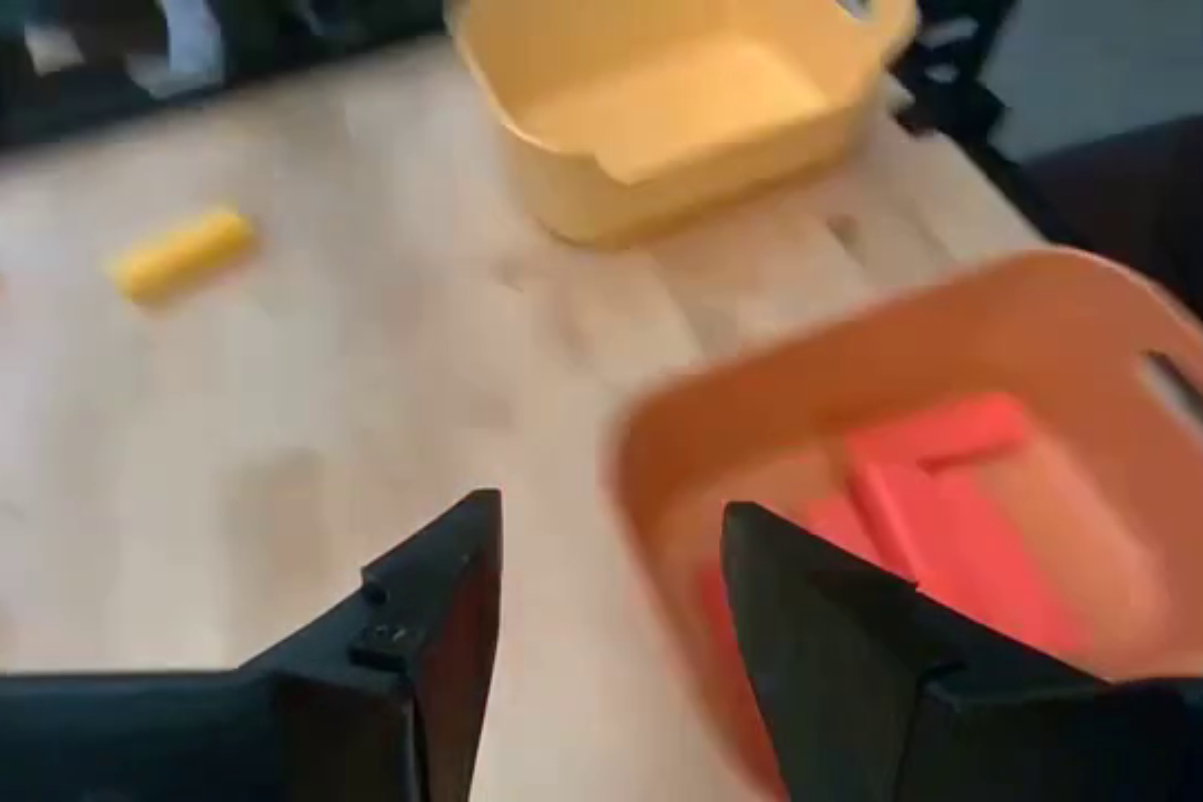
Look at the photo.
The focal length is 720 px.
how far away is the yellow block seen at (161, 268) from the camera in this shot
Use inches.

Along the camera's viewing axis, the yellow block seen at (161, 268) is 14.9 in out.

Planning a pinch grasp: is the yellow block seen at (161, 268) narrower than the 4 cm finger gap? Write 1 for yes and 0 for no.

1

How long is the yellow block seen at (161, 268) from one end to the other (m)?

The actual length of the yellow block seen at (161, 268) is close to 0.074 m.

